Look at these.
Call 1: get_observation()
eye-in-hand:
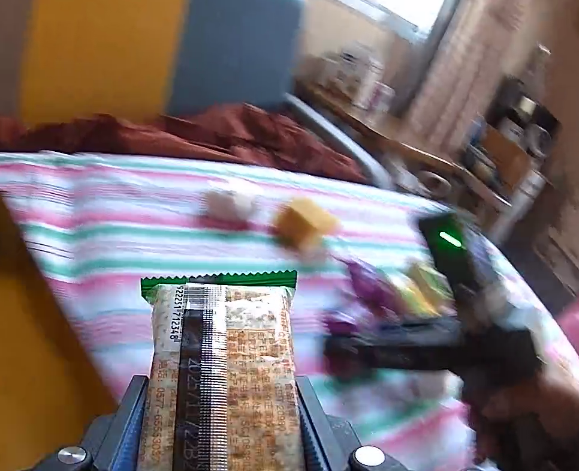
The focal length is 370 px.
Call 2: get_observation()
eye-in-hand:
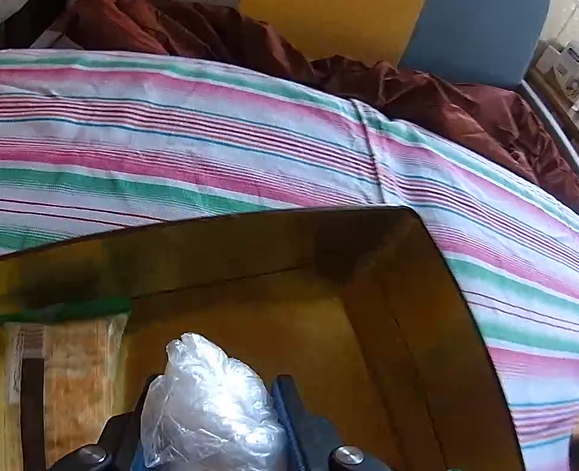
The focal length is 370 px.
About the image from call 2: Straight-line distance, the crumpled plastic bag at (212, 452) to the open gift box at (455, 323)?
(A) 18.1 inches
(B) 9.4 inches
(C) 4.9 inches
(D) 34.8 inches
C
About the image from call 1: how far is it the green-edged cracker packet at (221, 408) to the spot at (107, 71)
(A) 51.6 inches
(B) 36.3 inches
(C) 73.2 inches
B
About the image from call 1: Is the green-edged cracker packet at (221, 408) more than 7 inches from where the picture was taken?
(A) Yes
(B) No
B
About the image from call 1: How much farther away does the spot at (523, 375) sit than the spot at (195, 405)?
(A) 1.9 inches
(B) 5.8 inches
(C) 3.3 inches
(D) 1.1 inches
C
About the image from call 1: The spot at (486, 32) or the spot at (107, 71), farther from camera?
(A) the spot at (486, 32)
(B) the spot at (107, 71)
A
